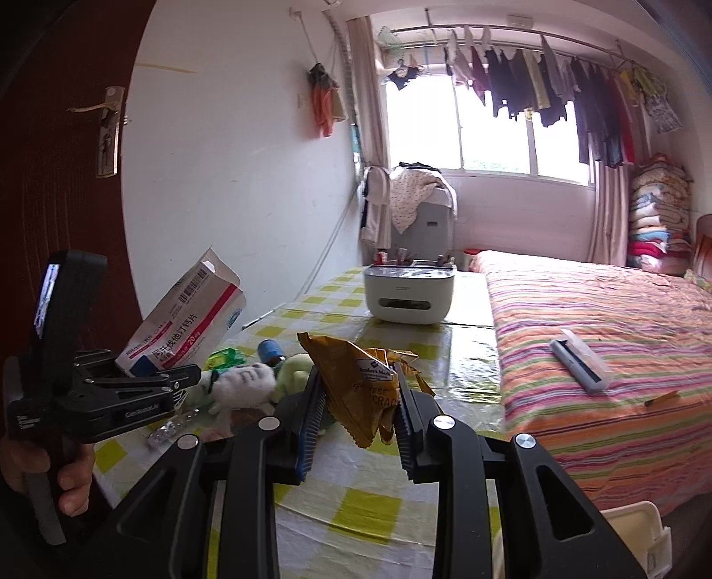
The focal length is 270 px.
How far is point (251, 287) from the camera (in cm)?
93.9
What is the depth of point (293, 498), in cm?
21.7
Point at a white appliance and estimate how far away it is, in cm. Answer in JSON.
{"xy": [410, 294], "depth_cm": 55.7}
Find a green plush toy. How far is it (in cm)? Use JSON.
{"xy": [298, 370], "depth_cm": 28.4}
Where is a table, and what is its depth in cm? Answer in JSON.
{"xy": [365, 503], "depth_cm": 21.2}
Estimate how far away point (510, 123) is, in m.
1.984
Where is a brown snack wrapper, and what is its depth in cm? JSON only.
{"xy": [361, 383], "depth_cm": 10.4}
